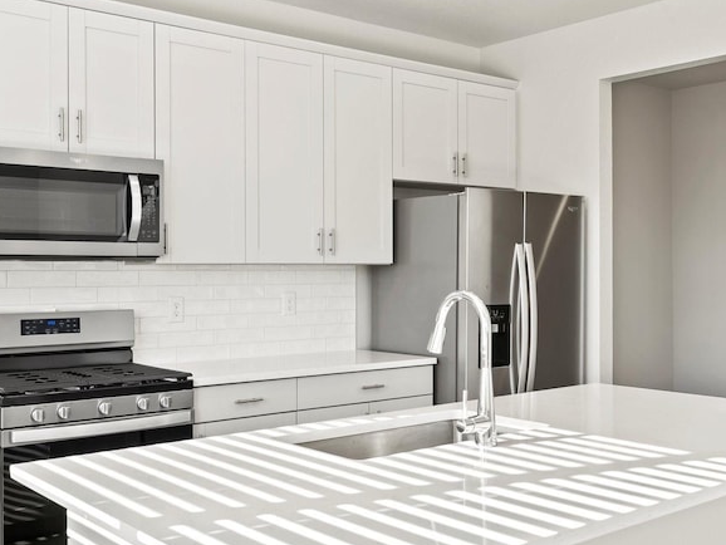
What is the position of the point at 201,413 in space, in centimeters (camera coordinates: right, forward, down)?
(-63, 339, 55)

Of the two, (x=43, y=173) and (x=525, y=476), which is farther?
(x=43, y=173)

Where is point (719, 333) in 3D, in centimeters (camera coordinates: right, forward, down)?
(242, 584, 41)

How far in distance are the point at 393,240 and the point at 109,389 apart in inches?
72.3

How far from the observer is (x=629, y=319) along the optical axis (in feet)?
18.9

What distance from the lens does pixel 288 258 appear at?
13.0 feet

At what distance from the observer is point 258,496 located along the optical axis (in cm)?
162

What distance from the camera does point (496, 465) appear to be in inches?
74.2

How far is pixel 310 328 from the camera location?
447cm

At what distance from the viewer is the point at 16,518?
114 inches

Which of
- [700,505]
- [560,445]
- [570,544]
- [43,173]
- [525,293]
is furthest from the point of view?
[525,293]

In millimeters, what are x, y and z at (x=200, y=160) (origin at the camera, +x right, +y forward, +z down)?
(-692, 3694, -479)

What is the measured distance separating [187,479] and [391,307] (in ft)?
9.30

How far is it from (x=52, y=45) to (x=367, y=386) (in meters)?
1.94

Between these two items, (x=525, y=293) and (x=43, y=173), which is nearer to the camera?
(x=43, y=173)

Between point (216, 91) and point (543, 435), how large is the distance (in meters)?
2.23

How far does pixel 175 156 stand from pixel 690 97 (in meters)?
3.96

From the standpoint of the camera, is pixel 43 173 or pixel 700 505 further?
pixel 43 173

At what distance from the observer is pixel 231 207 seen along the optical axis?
378 cm

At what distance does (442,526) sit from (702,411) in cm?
147

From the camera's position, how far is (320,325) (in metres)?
4.51

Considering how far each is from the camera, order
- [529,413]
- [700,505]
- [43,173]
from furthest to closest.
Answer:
[43,173] > [529,413] > [700,505]

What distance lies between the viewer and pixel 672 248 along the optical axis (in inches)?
240
